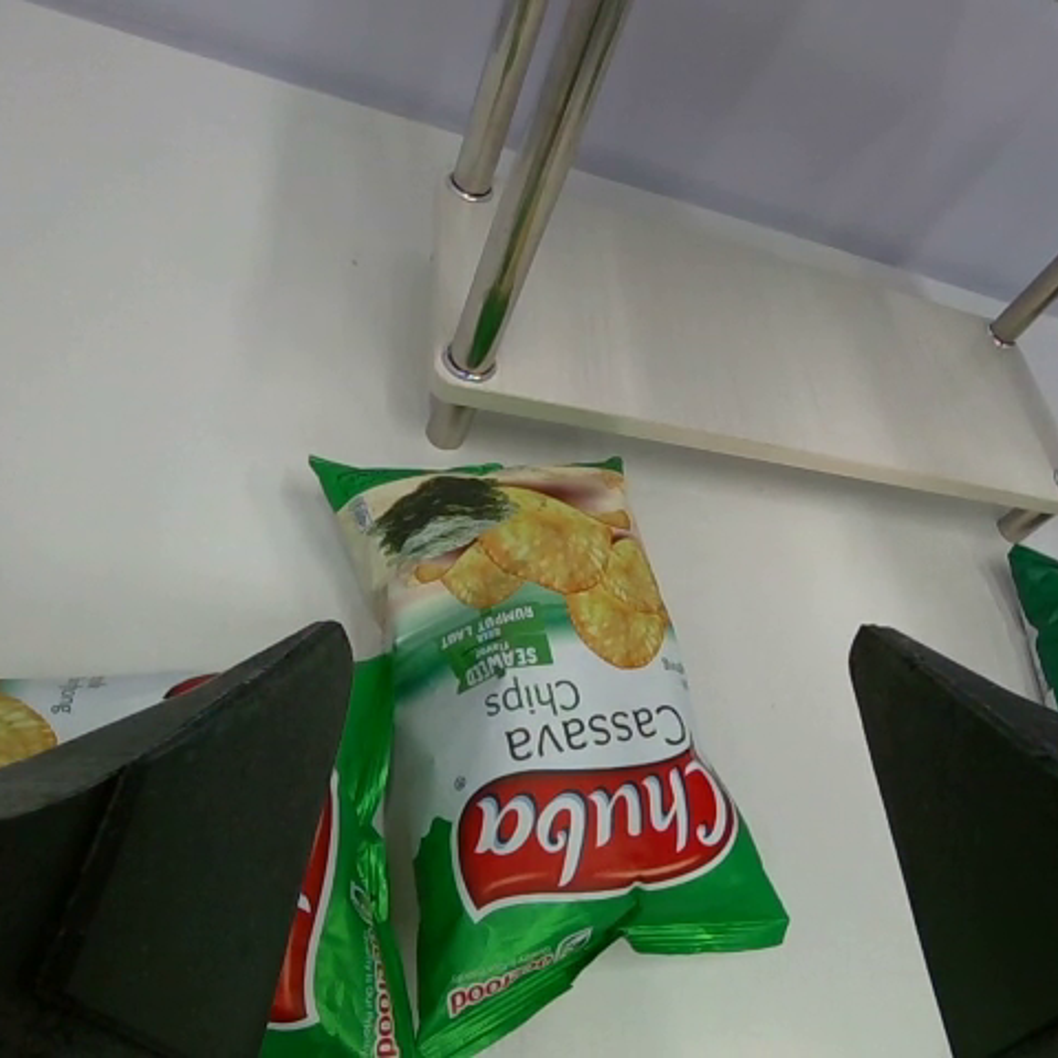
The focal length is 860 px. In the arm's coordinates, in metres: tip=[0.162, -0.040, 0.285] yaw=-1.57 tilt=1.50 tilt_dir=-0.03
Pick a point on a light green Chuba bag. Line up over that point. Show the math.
Light green Chuba bag: at (547, 706)
Where the gripper would land: (385, 919)
Error right in the image ≈ 0.050 m
Error up in the image ≈ 0.083 m
Image right, in the arm's axes = (cos(yaw), sin(yaw)) = (cos(-1.57), sin(-1.57)) = (0.001, -1.000)
Image up, in the arm's axes = (-sin(yaw), cos(yaw)) = (1.000, 0.001)
Move = error right * image right + error up * image up = 0.050 * (0.001, -1.000) + 0.083 * (1.000, 0.001) = (0.083, -0.050) m
Target = tip + move = (0.162, -0.040) + (0.083, -0.050) = (0.245, -0.090) m
Length of the move = sqrt(0.083^2 + (-0.050)^2) = 0.097 m
Lined up before moving (within 0.02 m)? 0.097 >= 0.02, so no
